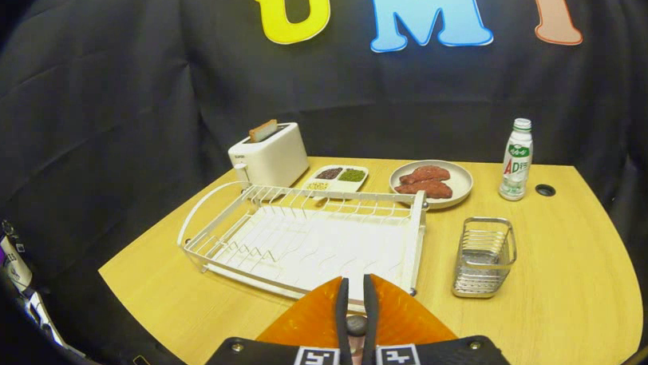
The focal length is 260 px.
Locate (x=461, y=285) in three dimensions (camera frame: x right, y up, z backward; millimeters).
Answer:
(180, -163, -293)

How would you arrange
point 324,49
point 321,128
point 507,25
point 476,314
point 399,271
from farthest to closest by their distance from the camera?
1. point 321,128
2. point 324,49
3. point 507,25
4. point 399,271
5. point 476,314

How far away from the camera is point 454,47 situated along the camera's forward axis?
1.711ft

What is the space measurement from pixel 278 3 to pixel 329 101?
44.0cm

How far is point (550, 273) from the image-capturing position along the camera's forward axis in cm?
26.3

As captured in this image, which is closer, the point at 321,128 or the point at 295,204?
the point at 295,204

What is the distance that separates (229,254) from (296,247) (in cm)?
14.3

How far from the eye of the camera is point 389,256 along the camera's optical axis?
16.20 inches

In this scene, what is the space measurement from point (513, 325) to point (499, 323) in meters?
0.021

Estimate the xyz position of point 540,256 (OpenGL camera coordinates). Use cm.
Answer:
(34.6, -14.6, -30.1)

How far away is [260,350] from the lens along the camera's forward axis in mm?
68

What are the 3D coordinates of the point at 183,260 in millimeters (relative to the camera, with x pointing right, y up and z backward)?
(-317, -199, -501)

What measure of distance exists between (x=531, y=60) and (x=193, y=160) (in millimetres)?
1233

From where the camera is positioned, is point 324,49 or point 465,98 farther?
point 324,49

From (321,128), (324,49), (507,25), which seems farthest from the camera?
(321,128)

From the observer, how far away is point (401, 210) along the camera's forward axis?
0.513 metres

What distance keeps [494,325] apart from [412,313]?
27.2cm

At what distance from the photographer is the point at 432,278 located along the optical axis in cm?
35.4

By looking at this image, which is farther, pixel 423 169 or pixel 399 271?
pixel 423 169

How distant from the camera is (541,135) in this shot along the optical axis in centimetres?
51.6

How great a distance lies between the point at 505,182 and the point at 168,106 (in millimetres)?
1126

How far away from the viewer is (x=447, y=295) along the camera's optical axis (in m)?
0.313

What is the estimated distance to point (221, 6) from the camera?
0.733 metres
